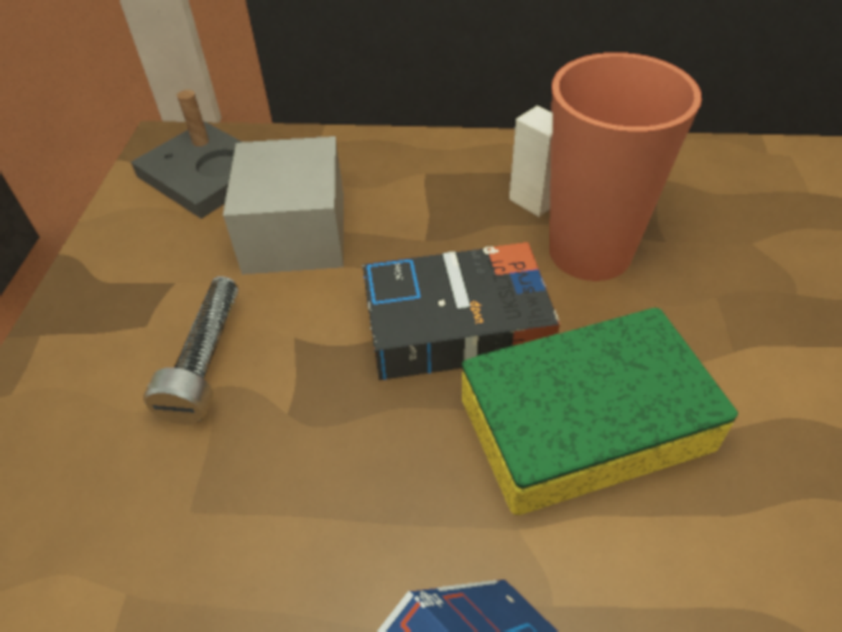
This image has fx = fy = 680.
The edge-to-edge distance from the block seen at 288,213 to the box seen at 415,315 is 3 centimetres.
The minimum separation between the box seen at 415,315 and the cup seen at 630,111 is 2 centimetres.
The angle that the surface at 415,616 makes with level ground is 30°.
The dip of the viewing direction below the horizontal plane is 49°.
